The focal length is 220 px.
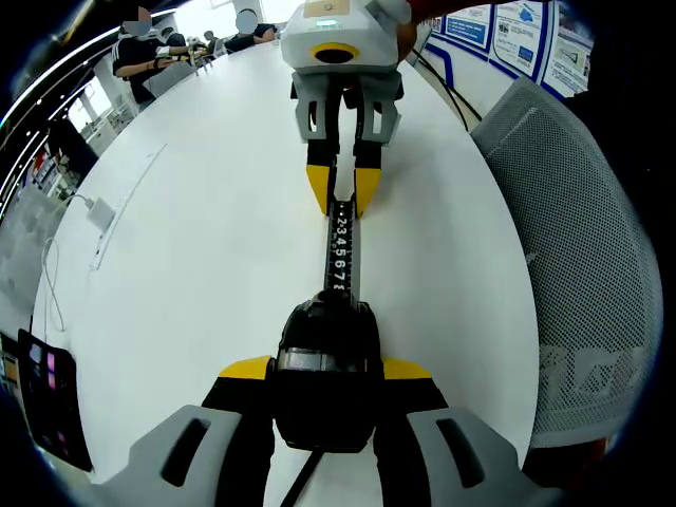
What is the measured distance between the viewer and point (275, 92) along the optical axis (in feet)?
1.24

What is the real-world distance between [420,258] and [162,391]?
279 millimetres

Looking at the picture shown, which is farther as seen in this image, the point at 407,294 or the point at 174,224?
the point at 174,224

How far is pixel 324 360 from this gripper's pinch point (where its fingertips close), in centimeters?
3.9

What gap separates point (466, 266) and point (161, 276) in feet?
1.03

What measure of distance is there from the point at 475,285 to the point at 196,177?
0.36 meters

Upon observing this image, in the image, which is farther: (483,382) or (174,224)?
(174,224)

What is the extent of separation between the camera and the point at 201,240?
0.691 ft

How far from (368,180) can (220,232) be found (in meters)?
0.16

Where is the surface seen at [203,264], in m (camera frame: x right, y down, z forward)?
(-0.128, 0.007, 0.197)

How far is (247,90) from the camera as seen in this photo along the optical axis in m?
0.41

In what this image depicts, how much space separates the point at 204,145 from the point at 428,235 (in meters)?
0.37

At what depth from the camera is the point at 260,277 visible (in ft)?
0.62

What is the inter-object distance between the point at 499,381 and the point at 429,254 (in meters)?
0.14

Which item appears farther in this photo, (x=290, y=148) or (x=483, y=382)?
(x=290, y=148)

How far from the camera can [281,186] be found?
236 mm

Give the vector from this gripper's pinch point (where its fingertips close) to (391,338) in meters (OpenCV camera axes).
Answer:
(0.044, 0.006, 0.049)

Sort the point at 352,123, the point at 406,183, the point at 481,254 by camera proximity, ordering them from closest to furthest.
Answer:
the point at 481,254 < the point at 406,183 < the point at 352,123

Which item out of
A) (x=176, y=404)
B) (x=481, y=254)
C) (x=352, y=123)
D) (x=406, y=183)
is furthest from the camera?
(x=352, y=123)

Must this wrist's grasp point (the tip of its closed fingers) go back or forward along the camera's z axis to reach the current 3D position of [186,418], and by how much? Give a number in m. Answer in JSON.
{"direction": "back", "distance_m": 0.069}

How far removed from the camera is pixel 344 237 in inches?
7.73

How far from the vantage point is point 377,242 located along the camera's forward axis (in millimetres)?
200

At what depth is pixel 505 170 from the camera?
223 mm

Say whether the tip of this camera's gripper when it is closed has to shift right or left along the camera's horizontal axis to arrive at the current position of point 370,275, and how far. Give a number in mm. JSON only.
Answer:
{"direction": "right", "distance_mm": 29}

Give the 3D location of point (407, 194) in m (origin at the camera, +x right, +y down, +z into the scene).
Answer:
(0.080, -0.067, 0.222)

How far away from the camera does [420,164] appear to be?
0.24m

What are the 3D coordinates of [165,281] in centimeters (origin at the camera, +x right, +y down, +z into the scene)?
(-17.9, 2.6, 19.1)
